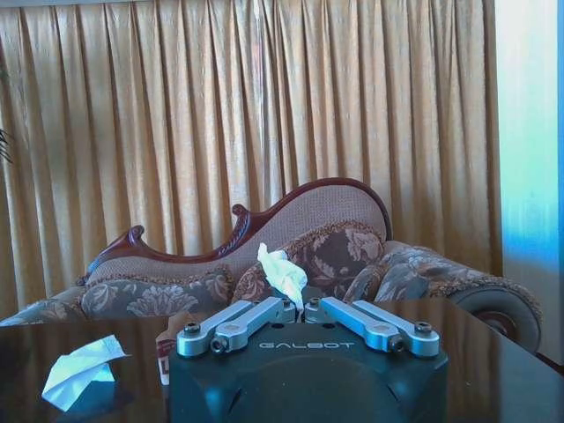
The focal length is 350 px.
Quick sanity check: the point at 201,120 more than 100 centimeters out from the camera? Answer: Yes.
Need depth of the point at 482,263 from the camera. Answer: 242.7 centimeters.
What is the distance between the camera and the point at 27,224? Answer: 236.9 centimeters.
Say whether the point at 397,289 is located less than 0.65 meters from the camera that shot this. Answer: No.
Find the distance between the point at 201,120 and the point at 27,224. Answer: 140.7 centimeters.
